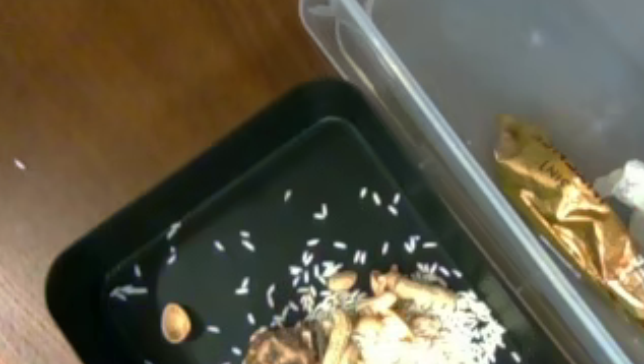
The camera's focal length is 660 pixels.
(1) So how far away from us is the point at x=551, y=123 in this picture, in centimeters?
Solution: I'd say 35.3cm.
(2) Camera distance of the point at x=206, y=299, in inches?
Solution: The point at x=206, y=299 sits about 14.3in away.
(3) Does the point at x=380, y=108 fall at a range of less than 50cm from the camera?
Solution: yep
